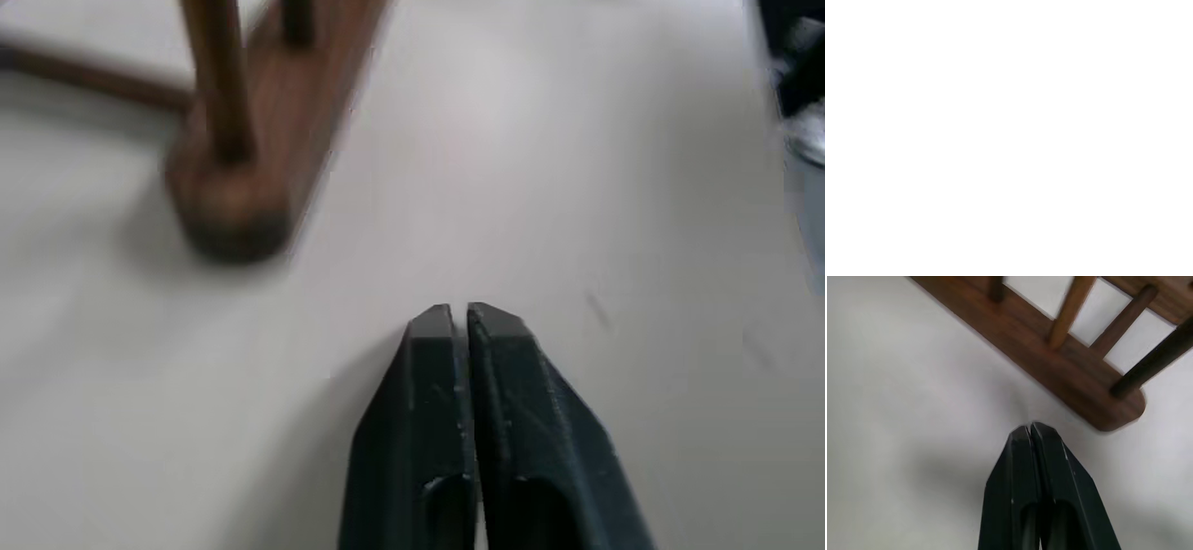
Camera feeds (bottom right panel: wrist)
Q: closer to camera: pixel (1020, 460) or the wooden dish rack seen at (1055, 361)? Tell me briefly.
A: Pretty sure it's pixel (1020, 460).
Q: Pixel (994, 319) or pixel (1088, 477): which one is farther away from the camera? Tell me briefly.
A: Pixel (994, 319) is further away.
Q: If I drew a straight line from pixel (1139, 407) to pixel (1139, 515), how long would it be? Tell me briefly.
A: 2.1 inches or so.
